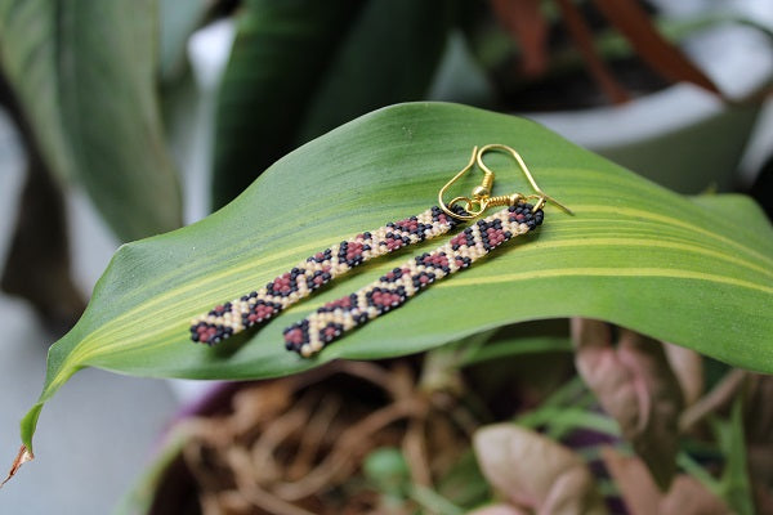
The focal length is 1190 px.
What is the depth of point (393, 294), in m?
0.193
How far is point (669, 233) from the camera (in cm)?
20.5
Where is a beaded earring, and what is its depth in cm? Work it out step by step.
Pixel: (325, 271)
Opposite edges: (191, 337), (474, 162)
Apparent size = √((474 − 191)² + (337 − 162)²) = 333 px
Physical size ≈ 5.5 cm
Distance from the camera = focal length × physical size / apparent size = 1190 × 5.5 / 333 = 19.7 cm
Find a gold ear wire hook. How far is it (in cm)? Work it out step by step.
Pixel: (524, 173)
Opposite edges: (478, 152), (572, 214)
Apparent size = √((572 − 478)² + (214 − 152)²) = 113 px
Physical size ≈ 2.0 cm
Distance from the camera = focal length × physical size / apparent size = 1190 × 2.0 / 113 = 21.1 cm
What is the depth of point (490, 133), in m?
0.207
